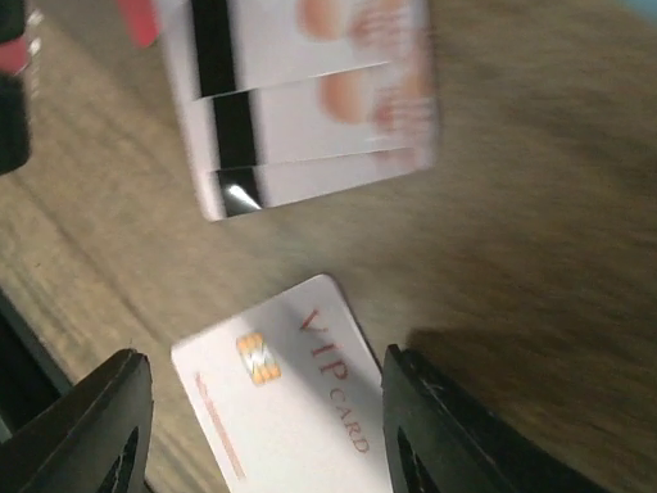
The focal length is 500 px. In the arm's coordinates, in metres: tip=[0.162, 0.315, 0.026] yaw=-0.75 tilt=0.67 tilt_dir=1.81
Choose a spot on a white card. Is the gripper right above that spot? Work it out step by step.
White card: at (282, 379)
Going straight down, the gripper lands at: (308, 352)
Error right in the image ≈ -0.006 m
Error up in the image ≈ -0.008 m
Image right, in the arm's axes = (cos(yaw), sin(yaw)) = (cos(-0.75), sin(-0.75)) = (0.732, -0.682)
Image up, in the arm's axes = (-sin(yaw), cos(yaw)) = (0.682, 0.732)
Move = error right × image right + error up × image up = -0.006 × (0.732, -0.682) + (-0.008) × (0.682, 0.732) = (-0.010, -0.002) m
New position = tip + move = (0.162, 0.315) + (-0.010, -0.002) = (0.152, 0.313) m
Distance to move = √((-0.010)² + (-0.002)²) = 0.010 m
Lined up (within 0.02 m)? 0.010 < 0.02, so yes
